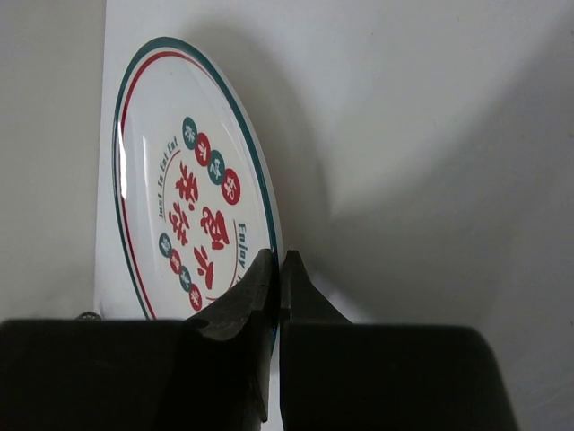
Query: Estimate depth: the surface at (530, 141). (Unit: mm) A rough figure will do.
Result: 83 mm
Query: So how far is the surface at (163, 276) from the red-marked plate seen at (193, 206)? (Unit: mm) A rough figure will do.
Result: 74 mm
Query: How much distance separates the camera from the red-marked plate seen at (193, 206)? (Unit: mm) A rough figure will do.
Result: 205 mm
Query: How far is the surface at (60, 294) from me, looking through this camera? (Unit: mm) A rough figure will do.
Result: 474 mm
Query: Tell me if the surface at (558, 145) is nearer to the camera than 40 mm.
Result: nope
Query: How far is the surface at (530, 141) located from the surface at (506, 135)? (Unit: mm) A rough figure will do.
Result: 6 mm
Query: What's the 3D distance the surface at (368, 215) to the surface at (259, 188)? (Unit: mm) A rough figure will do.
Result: 46 mm
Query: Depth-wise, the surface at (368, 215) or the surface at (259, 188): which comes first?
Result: the surface at (368, 215)
